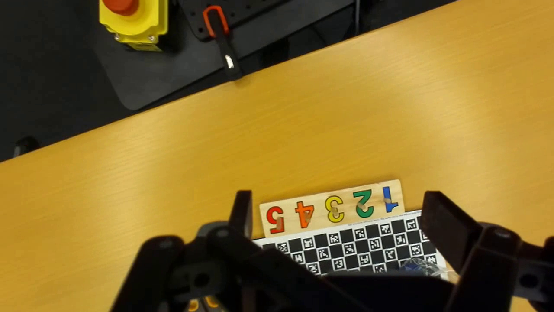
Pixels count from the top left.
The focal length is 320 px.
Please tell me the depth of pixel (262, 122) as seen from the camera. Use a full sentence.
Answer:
The estimated depth of pixel (262, 122) from the camera is 48 cm.
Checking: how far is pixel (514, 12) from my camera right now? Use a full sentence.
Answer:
In this image, the depth of pixel (514, 12) is roughly 48 cm.
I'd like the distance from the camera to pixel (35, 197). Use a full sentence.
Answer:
Seen from the camera, pixel (35, 197) lies at a depth of 50 cm.
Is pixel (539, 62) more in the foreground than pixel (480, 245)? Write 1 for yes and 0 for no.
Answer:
0
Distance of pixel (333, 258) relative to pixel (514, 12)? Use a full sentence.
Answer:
As the crow flies, pixel (514, 12) to pixel (333, 258) is 46 cm.
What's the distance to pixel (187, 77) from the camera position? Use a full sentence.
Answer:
The camera depth at pixel (187, 77) is 49 cm.
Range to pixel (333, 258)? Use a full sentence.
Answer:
The camera is separated from pixel (333, 258) by 48 cm.
